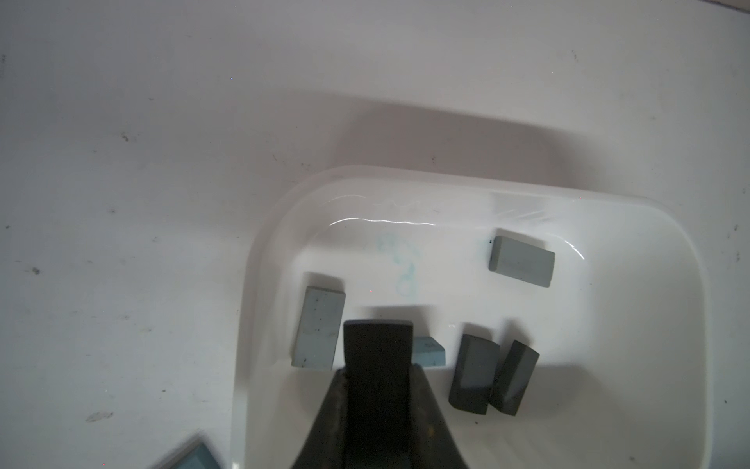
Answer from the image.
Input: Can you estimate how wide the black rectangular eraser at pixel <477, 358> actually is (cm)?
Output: About 2.7 centimeters.
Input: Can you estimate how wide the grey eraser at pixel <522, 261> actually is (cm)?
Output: About 2.5 centimeters.
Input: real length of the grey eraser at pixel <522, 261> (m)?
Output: About 0.049 meters.
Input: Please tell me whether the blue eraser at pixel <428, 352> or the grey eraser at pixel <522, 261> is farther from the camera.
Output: The grey eraser.
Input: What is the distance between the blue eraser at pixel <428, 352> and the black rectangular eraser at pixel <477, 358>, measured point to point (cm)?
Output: About 4.5 centimeters.
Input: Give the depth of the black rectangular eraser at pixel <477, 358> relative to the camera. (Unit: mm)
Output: About 177 millimeters.
